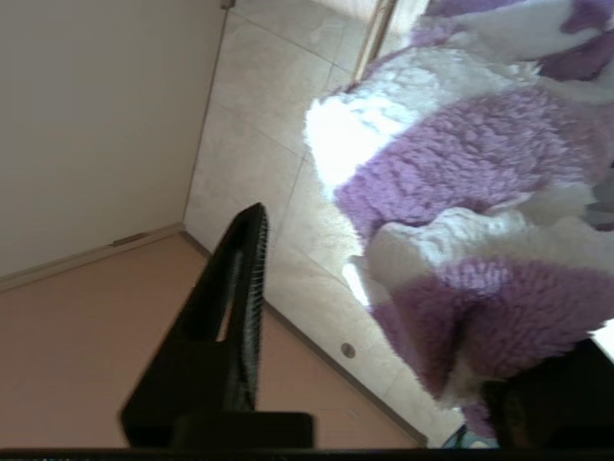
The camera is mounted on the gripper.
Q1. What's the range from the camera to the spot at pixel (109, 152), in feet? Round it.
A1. 4

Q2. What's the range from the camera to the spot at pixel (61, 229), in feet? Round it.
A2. 4

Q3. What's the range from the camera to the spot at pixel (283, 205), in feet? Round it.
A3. 5

